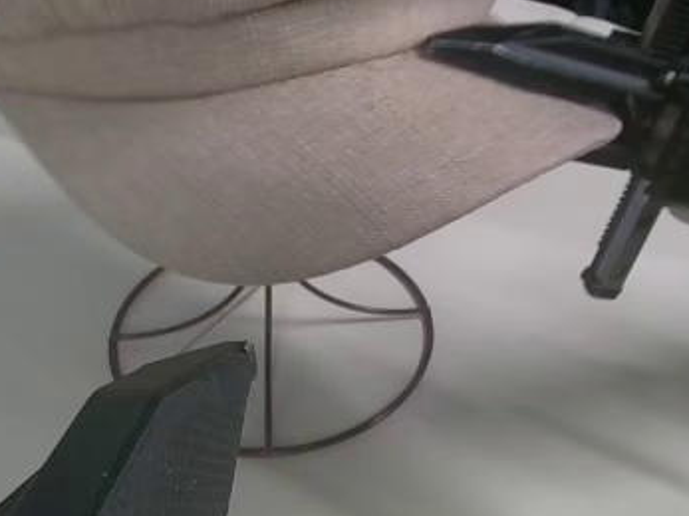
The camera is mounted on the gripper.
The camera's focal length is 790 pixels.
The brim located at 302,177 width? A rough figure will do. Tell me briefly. Probably around 48 mm.
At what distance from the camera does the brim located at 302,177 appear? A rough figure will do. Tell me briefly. Depth: 187 mm.
